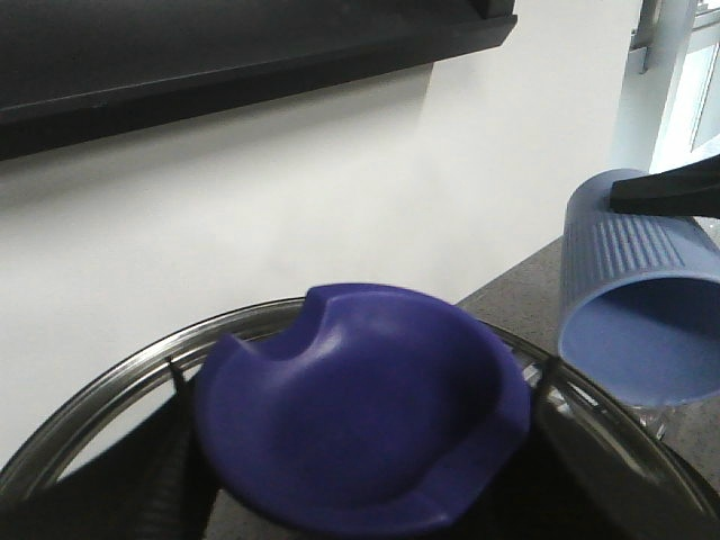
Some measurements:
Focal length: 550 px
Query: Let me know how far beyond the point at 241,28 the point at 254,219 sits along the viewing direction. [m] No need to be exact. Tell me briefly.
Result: Something like 0.12 m.
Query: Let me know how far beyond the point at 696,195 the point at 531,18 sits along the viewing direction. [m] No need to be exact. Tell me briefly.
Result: Something like 0.30 m.
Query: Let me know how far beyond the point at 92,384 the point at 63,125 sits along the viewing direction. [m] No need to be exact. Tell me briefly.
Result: Something like 0.08 m.
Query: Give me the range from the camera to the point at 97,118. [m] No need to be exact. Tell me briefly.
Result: Around 0.25 m.
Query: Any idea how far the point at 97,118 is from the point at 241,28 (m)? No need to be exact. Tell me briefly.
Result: 0.09 m
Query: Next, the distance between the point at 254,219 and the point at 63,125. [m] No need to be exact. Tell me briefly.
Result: Just about 0.18 m.
